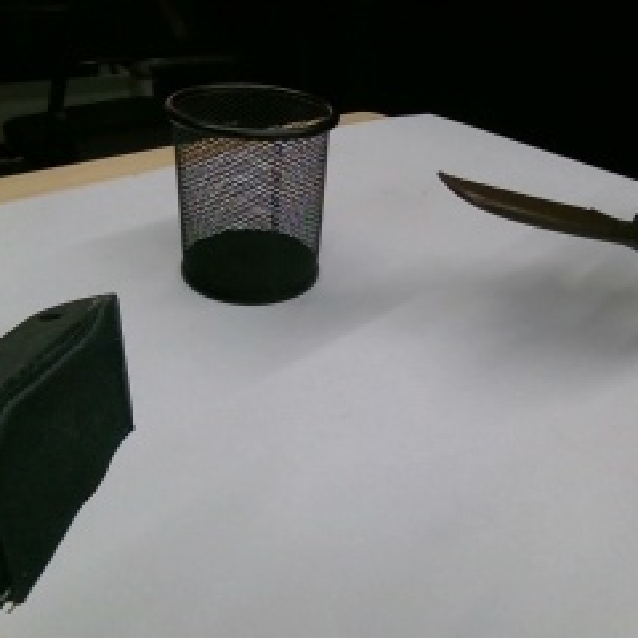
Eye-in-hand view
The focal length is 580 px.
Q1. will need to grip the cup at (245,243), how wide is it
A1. 75 millimeters.

